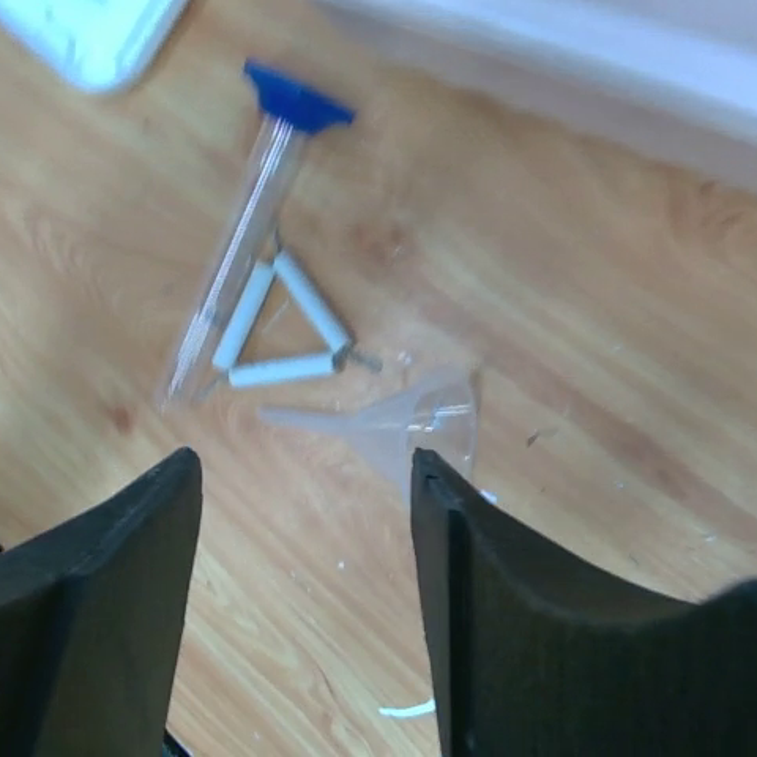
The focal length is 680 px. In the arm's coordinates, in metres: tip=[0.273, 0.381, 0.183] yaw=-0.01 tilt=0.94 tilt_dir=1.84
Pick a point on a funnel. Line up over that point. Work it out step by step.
Funnel: at (412, 417)
Going straight down, the gripper lands at: (453, 426)
Offset right in the image ≈ -0.019 m
Offset up in the image ≈ 0.004 m
Image right, in the arm's axes = (cos(yaw), sin(yaw)) = (cos(-0.01), sin(-0.01)) = (1.000, -0.010)
Image up, in the arm's axes = (-sin(yaw), cos(yaw)) = (0.010, 1.000)
Move = offset right × image right + offset up × image up = -0.019 × (1.000, -0.010) + 0.004 × (0.010, 1.000) = (-0.019, 0.004) m
Target = tip + move = (0.273, 0.381) + (-0.019, 0.004) = (0.254, 0.385) m
Distance to move = √((-0.019)² + 0.004²) = 0.019 m
Lined up before the move (within 0.02 m)? 0.019 < 0.02, so yes
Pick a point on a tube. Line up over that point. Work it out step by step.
Tube: at (235, 261)
Going straight down, the gripper lands at: (453, 426)
Offset right in the image ≈ -0.108 m
Offset up in the image ≈ 0.081 m
Image right, in the arm's axes = (cos(yaw), sin(yaw)) = (cos(-0.01), sin(-0.01)) = (1.000, -0.010)
Image up, in the arm's axes = (-sin(yaw), cos(yaw)) = (0.010, 1.000)
Move = offset right × image right + offset up × image up = -0.108 × (1.000, -0.010) + 0.081 × (0.010, 1.000) = (-0.107, 0.082) m
Target = tip + move = (0.273, 0.381) + (-0.107, 0.082) = (0.166, 0.463) m
Distance to move = √((-0.107)² + 0.082²) = 0.135 m
Lined up before the move (within 0.02 m)? 0.135 ≥ 0.02, so no
